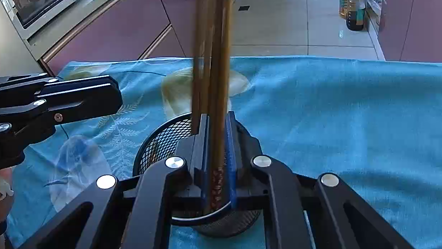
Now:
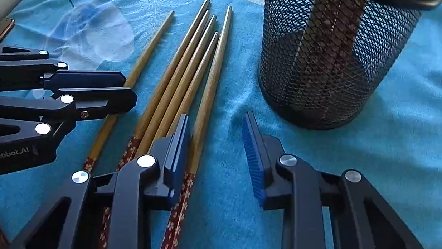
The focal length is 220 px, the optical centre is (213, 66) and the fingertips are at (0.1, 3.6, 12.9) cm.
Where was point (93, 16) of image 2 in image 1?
[83, 151]
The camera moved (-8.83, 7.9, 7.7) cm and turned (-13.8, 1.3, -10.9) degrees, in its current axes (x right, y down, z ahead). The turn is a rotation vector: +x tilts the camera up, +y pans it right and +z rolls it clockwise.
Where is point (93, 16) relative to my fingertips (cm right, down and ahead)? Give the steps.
In image 1: (83, 151)
Lens distortion: too large to triangulate
Depth by eye ≈ 21.9 cm
Right of the camera ≈ -13.7 cm
Down from the camera ≈ -5.7 cm
Offset = (right, down, depth) − fingertips = (-13.7, -5.7, 21.9) − (0.1, 3.6, 12.9) = (-13.8, -9.3, 9.0) cm
If I closed now, would that point be between the fingertips? no
